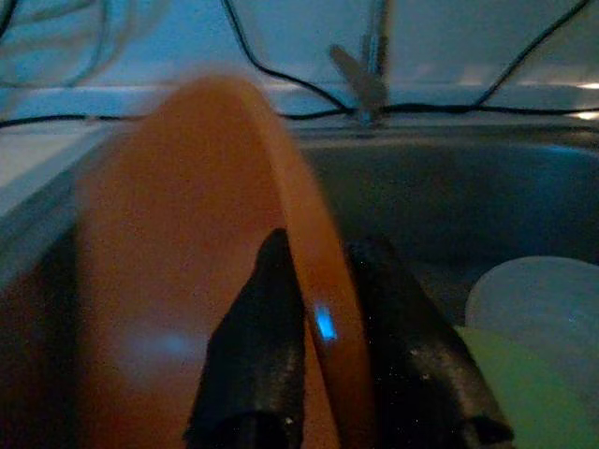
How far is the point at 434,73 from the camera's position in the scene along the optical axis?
0.398 meters

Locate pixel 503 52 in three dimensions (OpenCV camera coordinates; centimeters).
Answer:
(21.8, -17.7, 39.0)

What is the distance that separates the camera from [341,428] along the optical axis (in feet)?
0.198

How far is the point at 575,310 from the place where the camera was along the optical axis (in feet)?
0.935

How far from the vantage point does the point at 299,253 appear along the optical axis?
70 millimetres

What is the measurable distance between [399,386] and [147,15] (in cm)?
41.3

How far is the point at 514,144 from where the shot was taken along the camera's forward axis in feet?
1.085

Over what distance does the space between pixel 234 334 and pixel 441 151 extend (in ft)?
1.041

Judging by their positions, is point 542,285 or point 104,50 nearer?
point 542,285

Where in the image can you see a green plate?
[524,375]

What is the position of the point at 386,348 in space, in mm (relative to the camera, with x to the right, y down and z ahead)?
(14, 21, 61)

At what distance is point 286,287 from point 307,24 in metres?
0.367

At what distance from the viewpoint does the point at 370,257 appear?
77 millimetres

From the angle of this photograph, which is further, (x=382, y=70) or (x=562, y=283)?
(x=382, y=70)

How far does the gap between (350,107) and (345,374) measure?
13.99 inches

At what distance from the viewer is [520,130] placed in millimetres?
350

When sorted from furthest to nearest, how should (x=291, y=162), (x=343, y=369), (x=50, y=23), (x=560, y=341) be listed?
(x=50, y=23), (x=560, y=341), (x=291, y=162), (x=343, y=369)

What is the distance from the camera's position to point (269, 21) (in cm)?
37.0
